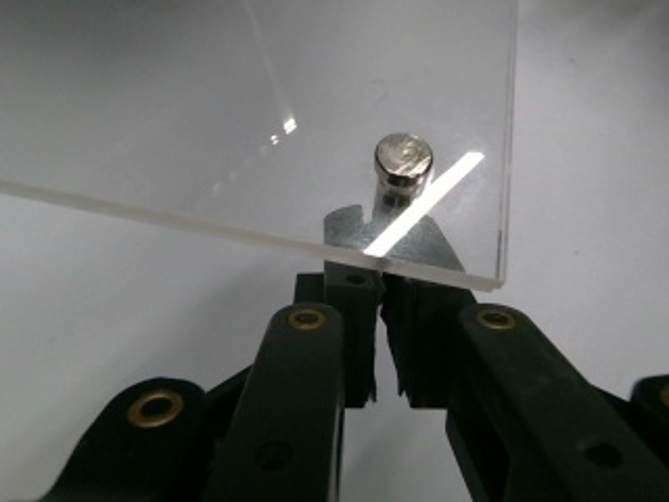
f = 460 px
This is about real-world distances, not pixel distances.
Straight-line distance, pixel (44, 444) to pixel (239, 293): 5.7 cm.
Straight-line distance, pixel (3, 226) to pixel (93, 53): 6.0 cm.
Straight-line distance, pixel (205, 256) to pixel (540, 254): 11.1 cm.
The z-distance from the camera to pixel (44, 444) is 10.5 cm.
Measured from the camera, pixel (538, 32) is 20.2 cm away.
